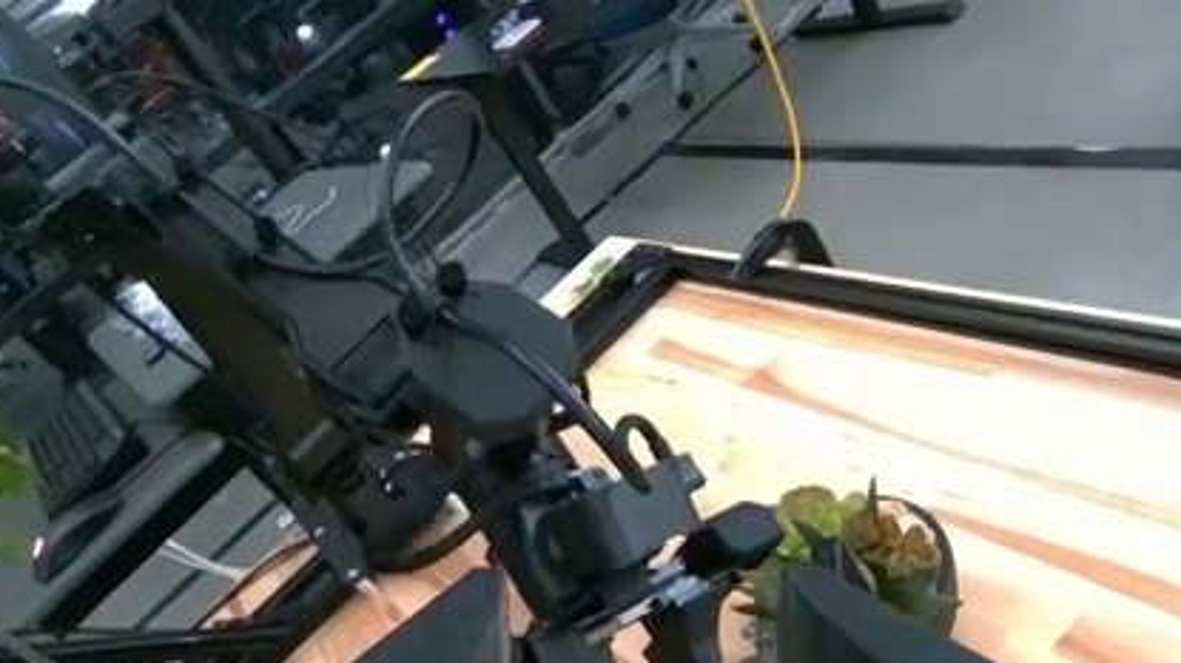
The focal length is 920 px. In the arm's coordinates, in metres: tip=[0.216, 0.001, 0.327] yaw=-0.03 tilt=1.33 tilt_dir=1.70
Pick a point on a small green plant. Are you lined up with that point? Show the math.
Small green plant: at (863, 547)
Going straight down, the gripper lands: below the image
Offset right in the image: about -0.009 m
Offset up in the image: about 0.249 m
Image right, in the arm's axes = (cos(yaw), sin(yaw)) = (cos(-0.03), sin(-0.03)) = (1.000, -0.030)
Image up, in the arm's axes = (-sin(yaw), cos(yaw)) = (0.030, 1.000)
Move = offset right * image right + offset up * image up = -0.009 * (1.000, -0.030) + 0.249 * (0.030, 1.000) = (-0.002, 0.249) m
Goal = tip + move = (0.216, 0.001) + (-0.002, 0.249) = (0.214, 0.250) m
Length of the move = sqrt((-0.002)^2 + 0.249^2) = 0.249 m
Lined up (within 0.02 m)? 0.249 >= 0.02, so no
